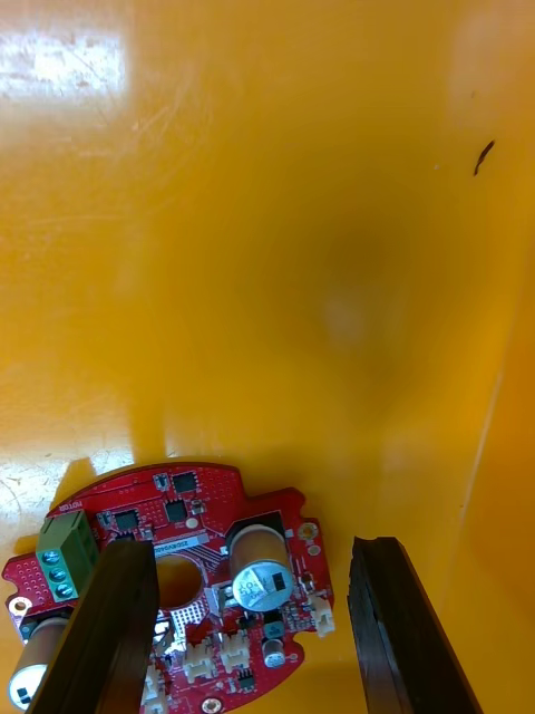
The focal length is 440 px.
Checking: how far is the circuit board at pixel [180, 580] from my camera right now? 12.9cm.
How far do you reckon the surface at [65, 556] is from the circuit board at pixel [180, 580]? 3.8cm.
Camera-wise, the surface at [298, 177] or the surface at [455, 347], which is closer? The surface at [298, 177].
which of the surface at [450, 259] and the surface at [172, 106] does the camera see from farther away The surface at [450, 259].
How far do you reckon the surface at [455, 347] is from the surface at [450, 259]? 2.5cm.
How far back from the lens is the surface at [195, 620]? 12.8cm.
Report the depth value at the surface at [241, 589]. 10.9cm.
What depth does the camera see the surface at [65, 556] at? 10.5cm.
